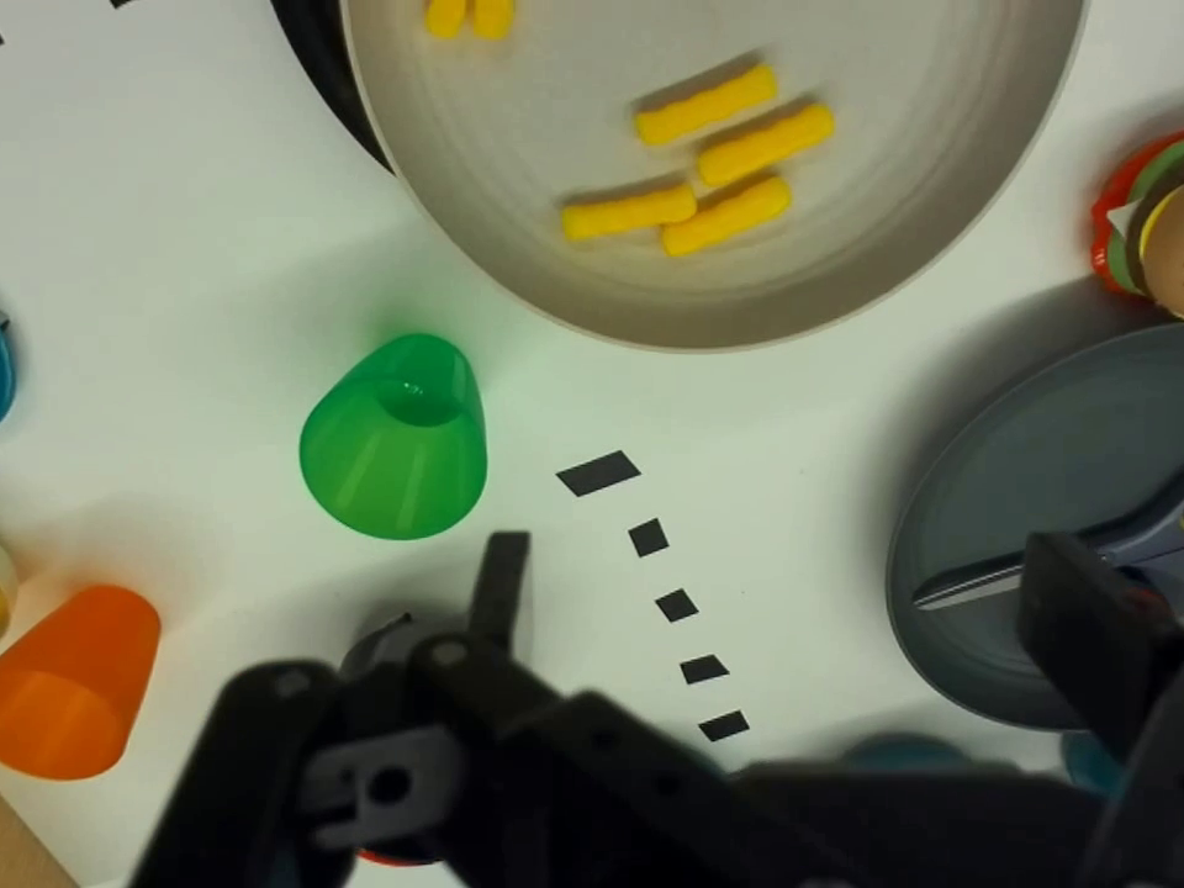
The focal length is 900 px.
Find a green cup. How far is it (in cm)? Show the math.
Position in the image: (395, 456)
Edges: (333, 517), (474, 376)
Size in pixels = sqrt((474 - 333)**2 + (517 - 376)**2) = 199 px
Actual size ~ 8.9 cm
Depth = focal length * actual size / size in pixels = 900 * 8.9 / 199 = 40.3 cm
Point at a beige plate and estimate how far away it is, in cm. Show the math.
Position in the image: (542, 148)
Edges: (398, 175), (1010, 175)
Size in pixels = 1010 - 398 = 612 px
Actual size ~ 22.7 cm
Depth = focal length * actual size / size in pixels = 900 * 22.7 / 612 = 33.4 cm
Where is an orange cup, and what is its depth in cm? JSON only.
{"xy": [62, 685], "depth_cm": 43.4}
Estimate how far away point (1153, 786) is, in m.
0.084
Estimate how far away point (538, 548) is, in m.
0.495
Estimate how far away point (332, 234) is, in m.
0.402
